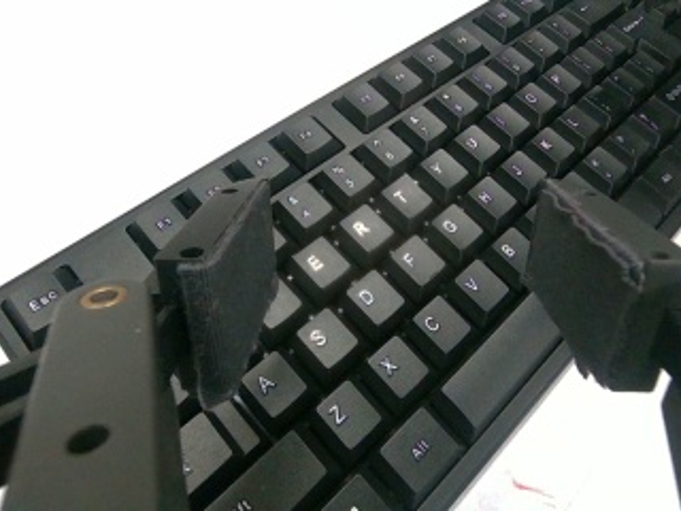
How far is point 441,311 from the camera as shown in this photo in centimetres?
13.7

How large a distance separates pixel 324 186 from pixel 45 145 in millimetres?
109

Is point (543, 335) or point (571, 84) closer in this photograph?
point (543, 335)

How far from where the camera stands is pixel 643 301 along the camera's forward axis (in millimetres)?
72

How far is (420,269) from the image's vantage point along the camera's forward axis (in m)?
0.142

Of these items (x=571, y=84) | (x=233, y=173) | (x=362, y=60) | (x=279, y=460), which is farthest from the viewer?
(x=362, y=60)

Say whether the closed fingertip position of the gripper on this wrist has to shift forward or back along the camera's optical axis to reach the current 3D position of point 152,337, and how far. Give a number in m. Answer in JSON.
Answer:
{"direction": "back", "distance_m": 0.039}

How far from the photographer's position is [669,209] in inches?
6.49

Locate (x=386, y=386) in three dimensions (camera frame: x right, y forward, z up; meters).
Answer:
(0.013, 0.127, -0.036)

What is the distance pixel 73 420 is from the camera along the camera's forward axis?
55 millimetres

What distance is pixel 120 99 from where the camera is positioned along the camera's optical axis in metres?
0.193

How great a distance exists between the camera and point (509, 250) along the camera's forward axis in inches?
5.84

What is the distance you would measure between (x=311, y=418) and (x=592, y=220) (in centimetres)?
8.4

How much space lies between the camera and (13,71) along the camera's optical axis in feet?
0.646

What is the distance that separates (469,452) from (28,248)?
15.3cm

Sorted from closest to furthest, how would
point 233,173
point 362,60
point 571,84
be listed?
point 233,173 → point 571,84 → point 362,60

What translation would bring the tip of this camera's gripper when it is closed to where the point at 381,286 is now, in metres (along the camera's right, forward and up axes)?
(0.000, 0.032, -0.014)

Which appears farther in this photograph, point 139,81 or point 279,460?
point 139,81

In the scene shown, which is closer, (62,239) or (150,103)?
(62,239)

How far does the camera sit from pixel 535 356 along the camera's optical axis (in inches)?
5.29

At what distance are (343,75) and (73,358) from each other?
0.178m

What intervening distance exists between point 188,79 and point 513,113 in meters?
0.136

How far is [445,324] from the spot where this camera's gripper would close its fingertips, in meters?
0.042

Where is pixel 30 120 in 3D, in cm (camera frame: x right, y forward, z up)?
(-11.9, 18.5, 5.2)

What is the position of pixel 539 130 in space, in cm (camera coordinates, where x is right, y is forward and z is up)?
(8.0, 18.0, 5.0)

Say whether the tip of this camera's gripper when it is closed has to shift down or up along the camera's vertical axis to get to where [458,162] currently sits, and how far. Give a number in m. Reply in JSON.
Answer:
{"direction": "up", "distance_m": 0.030}

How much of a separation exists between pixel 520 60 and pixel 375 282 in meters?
0.122
